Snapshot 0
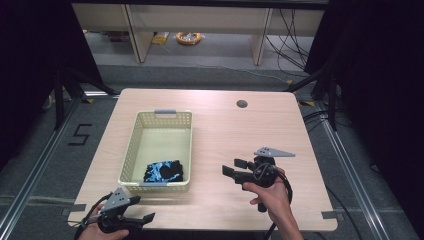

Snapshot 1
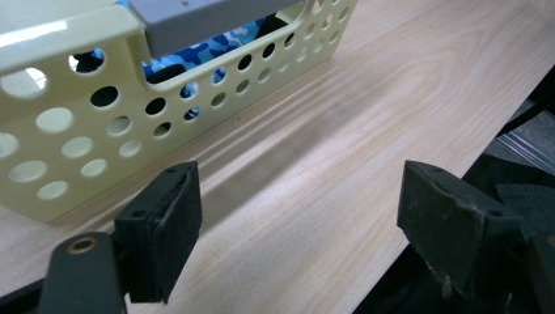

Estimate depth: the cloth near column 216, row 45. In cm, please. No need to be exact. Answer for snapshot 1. About 14 cm from the camera.
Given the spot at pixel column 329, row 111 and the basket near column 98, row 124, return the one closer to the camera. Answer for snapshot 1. It's the basket near column 98, row 124.
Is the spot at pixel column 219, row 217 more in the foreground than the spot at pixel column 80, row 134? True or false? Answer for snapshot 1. False
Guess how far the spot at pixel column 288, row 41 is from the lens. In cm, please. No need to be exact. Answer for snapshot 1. The spot at pixel column 288, row 41 sits about 14 cm away.
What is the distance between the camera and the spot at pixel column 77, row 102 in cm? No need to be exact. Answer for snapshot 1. About 9 cm from the camera.
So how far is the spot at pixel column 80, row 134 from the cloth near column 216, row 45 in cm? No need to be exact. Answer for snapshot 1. That's roughly 8 cm.
